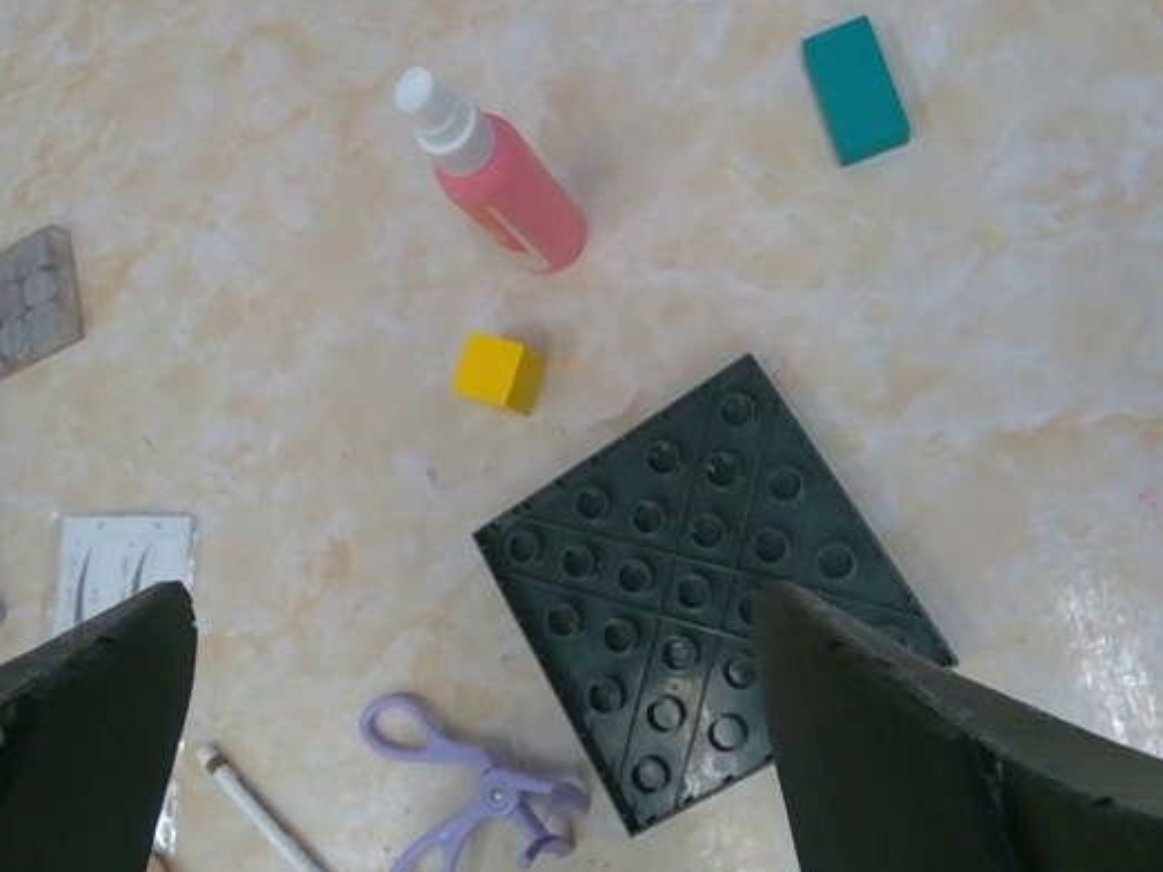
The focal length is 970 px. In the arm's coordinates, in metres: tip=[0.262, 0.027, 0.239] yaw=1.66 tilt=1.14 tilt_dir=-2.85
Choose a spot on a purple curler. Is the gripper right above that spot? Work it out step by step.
Purple curler: at (508, 786)
Spot straight below the gripper: (722, 649)
Error right in the image ≈ -0.080 m
Error up in the image ≈ -0.050 m
Image right, in the arm's axes = (cos(yaw), sin(yaw)) = (cos(1.66), sin(1.66)) = (-0.089, 0.996)
Image up, in the arm's axes = (-sin(yaw), cos(yaw)) = (-0.996, -0.089)
Move = error right × image right + error up × image up = -0.080 × (-0.089, 0.996) + (-0.050) × (-0.996, -0.089) = (0.057, -0.075) m
Goal = tip + move = (0.262, 0.027) + (0.057, -0.075) = (0.319, -0.048) m
Distance to move = √(0.057² + (-0.075)²) = 0.094 m
Lined up (within 0.02 m)? 0.094 ≥ 0.02, so no
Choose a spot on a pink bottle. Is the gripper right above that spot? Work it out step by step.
Pink bottle: at (501, 185)
Spot straight below the gripper: (722, 649)
Error right in the image ≈ -0.055 m
Error up in the image ≈ 0.152 m
Image right, in the arm's axes = (cos(yaw), sin(yaw)) = (cos(1.66), sin(1.66)) = (-0.089, 0.996)
Image up, in the arm's axes = (-sin(yaw), cos(yaw)) = (-0.996, -0.089)
Move = error right × image right + error up × image up = -0.055 × (-0.089, 0.996) + 0.152 × (-0.996, -0.089) = (-0.146, -0.068) m
Goal = tip + move = (0.262, 0.027) + (-0.146, -0.068) = (0.116, -0.041) m
Distance to move = √((-0.146)² + (-0.068)²) = 0.161 m
Lined up (within 0.02 m)? 0.161 ≥ 0.02, so no
